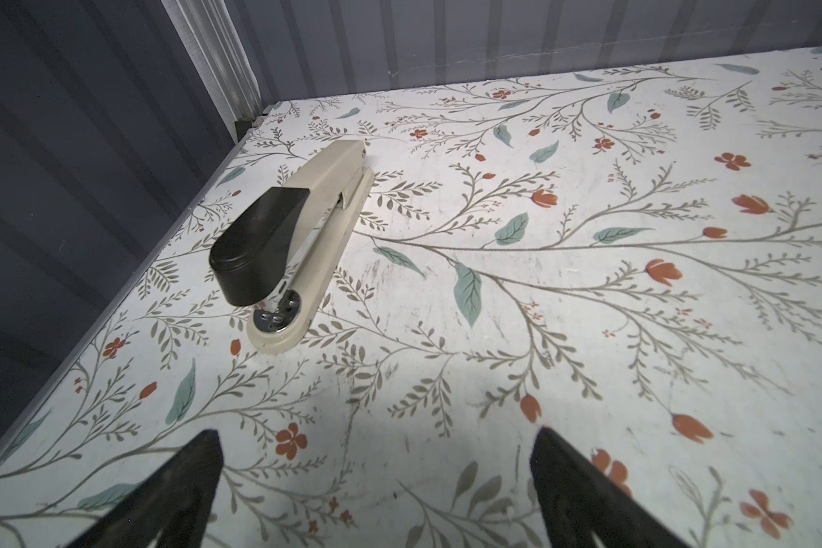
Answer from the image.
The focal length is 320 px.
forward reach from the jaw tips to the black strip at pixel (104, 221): 20.9cm
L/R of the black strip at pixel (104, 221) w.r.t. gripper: Left
